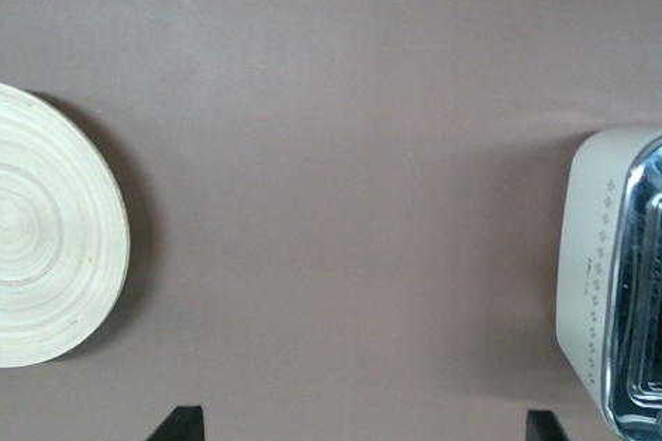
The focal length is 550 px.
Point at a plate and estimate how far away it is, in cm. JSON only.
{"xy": [41, 235], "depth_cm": 57.7}
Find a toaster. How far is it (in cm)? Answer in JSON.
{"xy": [651, 192], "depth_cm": 38.2}
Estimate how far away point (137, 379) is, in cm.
61.6
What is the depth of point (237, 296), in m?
0.59
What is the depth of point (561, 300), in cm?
54.8
